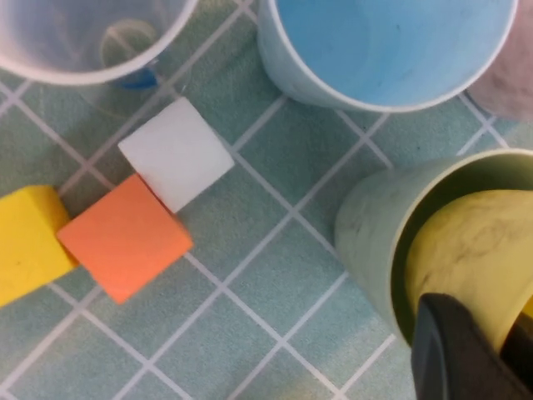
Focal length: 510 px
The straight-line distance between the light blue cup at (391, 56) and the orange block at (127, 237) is five inches.
